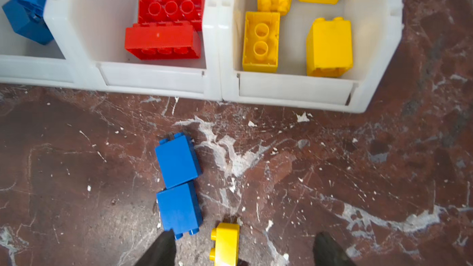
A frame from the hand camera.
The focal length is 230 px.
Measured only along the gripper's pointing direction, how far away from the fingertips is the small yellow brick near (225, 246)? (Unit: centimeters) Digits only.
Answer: 6.9
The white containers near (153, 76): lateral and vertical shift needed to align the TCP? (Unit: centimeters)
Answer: left: 7.3, up: 2.3
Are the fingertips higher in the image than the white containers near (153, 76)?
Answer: no
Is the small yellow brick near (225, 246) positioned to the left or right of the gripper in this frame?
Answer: left
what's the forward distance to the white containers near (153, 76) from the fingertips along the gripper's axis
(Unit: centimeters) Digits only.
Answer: 12.8
